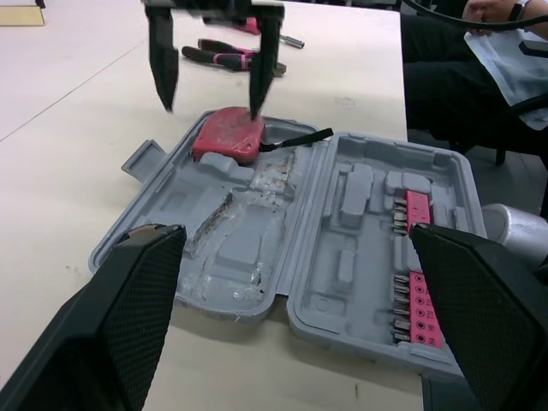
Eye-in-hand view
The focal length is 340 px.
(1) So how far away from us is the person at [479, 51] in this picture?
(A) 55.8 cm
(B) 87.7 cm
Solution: B
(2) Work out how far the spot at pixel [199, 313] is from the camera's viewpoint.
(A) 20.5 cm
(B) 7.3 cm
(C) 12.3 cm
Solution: A
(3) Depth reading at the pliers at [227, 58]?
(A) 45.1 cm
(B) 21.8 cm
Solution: A
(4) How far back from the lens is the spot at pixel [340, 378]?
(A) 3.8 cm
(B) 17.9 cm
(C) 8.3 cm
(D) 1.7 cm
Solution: B
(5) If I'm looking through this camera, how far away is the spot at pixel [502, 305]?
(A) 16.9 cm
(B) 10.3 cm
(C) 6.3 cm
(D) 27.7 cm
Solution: C
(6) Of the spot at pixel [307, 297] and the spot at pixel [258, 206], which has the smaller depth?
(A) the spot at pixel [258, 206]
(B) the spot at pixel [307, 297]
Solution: B
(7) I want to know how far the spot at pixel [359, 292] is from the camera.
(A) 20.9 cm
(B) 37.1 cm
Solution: A
